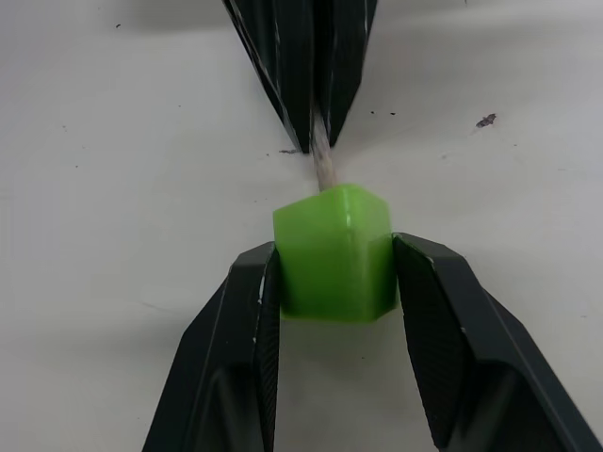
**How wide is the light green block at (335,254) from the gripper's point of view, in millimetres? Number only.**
27

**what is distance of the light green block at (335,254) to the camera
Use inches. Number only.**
3.2

